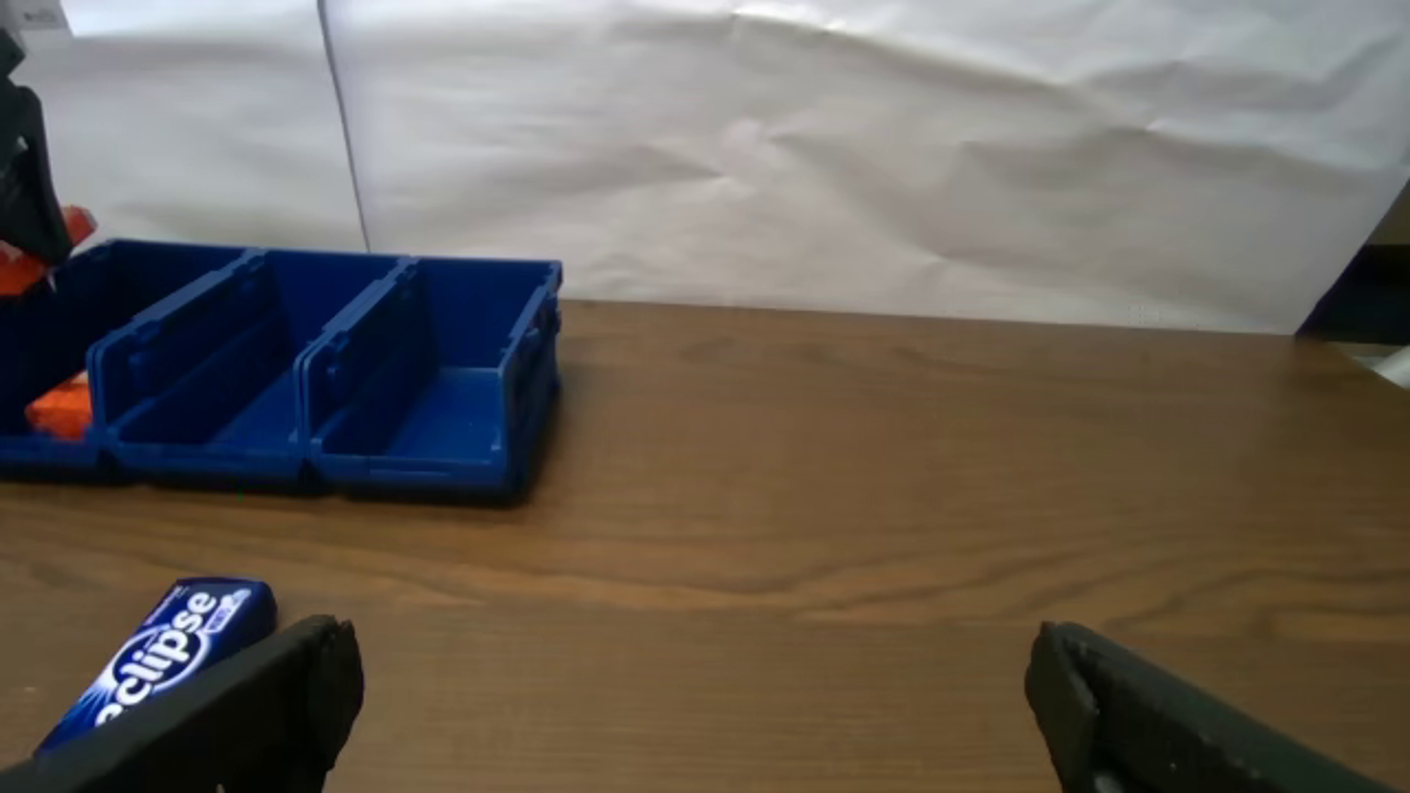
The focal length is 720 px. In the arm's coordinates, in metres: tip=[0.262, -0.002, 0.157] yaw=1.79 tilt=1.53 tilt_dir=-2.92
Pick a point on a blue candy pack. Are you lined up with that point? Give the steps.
Blue candy pack: pixel (212, 615)
Spot straight below the gripper: below the image
Error right in the image ≈ -0.187 m
Error up in the image ≈ 0.123 m
Image right, in the arm's axes = (cos(yaw), sin(yaw)) = (cos(1.79), sin(1.79)) = (-0.217, 0.976)
Image up, in the arm's axes = (-sin(yaw), cos(yaw)) = (-0.976, -0.217)
Move = error right * image right + error up * image up = -0.187 * (-0.217, 0.976) + 0.123 * (-0.976, -0.217) = (-0.079, -0.209) m
Goal = tip + move = (0.262, -0.002) + (-0.079, -0.209) = (0.183, -0.211) m
Length of the move = sqrt((-0.079)^2 + (-0.209)^2) = 0.223 m
Lined up (within 0.02 m)? 0.223 >= 0.02, so no
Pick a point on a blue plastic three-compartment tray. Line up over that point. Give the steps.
Blue plastic three-compartment tray: pixel (300, 366)
Spot straight below the gripper: below the image
Error right in the image ≈ -0.192 m
Error up in the image ≈ 0.228 m
Image right, in the arm's axes = (cos(yaw), sin(yaw)) = (cos(1.79), sin(1.79)) = (-0.217, 0.976)
Image up, in the arm's axes = (-sin(yaw), cos(yaw)) = (-0.976, -0.217)
Move = error right * image right + error up * image up = -0.192 * (-0.217, 0.976) + 0.228 * (-0.976, -0.217) = (-0.181, -0.237) m
Goal = tip + move = (0.262, -0.002) + (-0.181, -0.237) = (0.081, -0.239) m
Length of the move = sqrt((-0.181)^2 + (-0.237)^2) = 0.298 m
Lined up before the move (within 0.02 m)? 0.298 >= 0.02, so no
